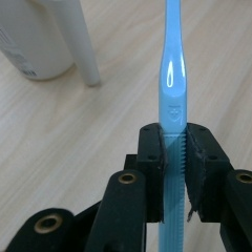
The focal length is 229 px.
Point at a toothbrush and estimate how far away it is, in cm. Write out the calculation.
Position in the image: (172, 105)
Opposite edges: (161, 126), (185, 126)
Span in pixels = 185 − 161 = 24 px
Real span ≈ 1.0 cm
Depth = focal length × real span / span in pixels = 229 × 1.0 / 24 = 9.5 cm
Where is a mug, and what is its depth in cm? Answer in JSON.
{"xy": [26, 36], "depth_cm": 19.0}
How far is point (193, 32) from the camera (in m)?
0.27
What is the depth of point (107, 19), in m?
0.29
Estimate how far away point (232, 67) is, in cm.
24.4
